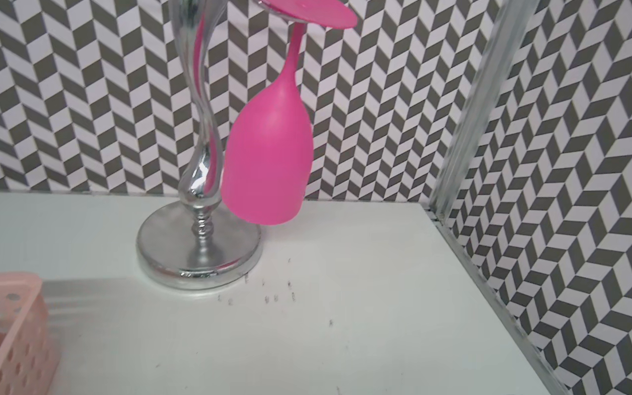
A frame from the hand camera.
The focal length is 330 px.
Distance to point [479, 156] exceeds distance to the chrome stand @ [198, 249] by how much, in centimeters? Answer: roughly 21.0 cm
Distance to point [511, 165] exceeds distance to the hanging pink goblet @ [266, 157] by how much, in centimeters? Answer: roughly 25.1 cm
Distance to point [112, 101] exceeds distance to point [203, 197] by how much, in centimeters? Answer: roughly 6.8 cm
Distance to point [533, 265] exceeds distance to point [185, 9] by how much, in centimeters? Answer: roughly 19.9 cm
Depth reading at the basket @ [13, 348], in centimeters? Answer: roughly 20.5 cm
